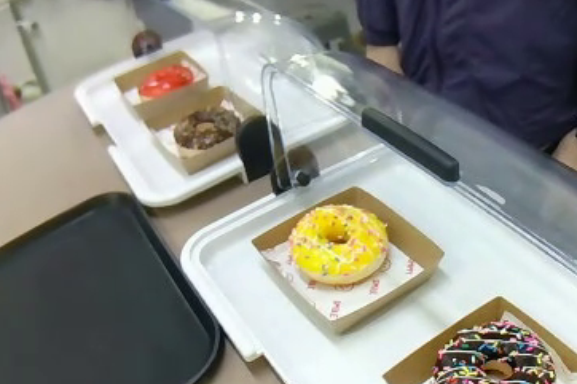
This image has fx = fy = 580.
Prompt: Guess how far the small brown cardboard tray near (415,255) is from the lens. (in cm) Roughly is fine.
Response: 53 centimeters.

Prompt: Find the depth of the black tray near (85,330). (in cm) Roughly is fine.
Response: 52 centimeters.

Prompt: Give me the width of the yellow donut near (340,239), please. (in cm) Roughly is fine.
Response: 9 centimeters.

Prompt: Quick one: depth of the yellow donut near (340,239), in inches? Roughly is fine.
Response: 21 inches.

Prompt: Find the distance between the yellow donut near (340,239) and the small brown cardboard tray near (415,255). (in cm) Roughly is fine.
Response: 7 centimeters.

